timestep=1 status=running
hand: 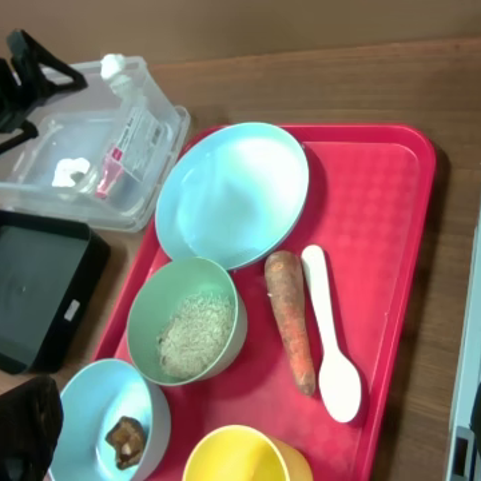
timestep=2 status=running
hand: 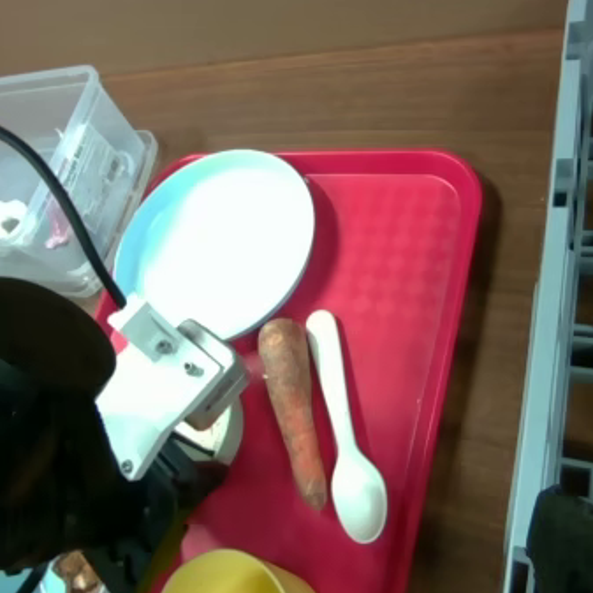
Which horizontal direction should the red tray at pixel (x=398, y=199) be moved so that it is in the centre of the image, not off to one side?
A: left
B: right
A
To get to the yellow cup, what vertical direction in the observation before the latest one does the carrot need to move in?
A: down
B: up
A
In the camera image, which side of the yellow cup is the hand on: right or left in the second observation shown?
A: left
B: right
B
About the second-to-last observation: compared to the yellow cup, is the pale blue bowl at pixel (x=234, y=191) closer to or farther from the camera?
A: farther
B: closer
A
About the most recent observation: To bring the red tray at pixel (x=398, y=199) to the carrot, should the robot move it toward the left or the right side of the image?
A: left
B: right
A
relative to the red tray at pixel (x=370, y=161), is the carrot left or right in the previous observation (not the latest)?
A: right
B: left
B
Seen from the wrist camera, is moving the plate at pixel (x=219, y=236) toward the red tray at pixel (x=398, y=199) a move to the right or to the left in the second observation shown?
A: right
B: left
A
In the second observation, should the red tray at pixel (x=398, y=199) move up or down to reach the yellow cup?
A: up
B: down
B
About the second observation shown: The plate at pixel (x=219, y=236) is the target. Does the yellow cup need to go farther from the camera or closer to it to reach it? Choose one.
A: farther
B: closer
A
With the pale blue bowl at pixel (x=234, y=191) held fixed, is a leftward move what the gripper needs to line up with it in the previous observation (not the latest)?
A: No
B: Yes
B
